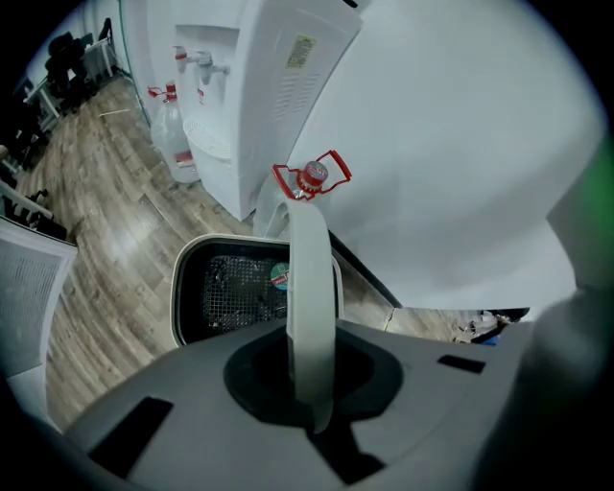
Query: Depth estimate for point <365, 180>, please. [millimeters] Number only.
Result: 469
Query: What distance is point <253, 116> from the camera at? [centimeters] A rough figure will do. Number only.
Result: 23
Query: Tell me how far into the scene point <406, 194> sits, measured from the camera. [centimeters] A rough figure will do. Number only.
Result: 41
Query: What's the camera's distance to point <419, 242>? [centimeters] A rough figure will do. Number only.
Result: 50
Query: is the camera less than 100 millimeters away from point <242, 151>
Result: no
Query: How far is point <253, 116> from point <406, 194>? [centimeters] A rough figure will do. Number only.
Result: 48
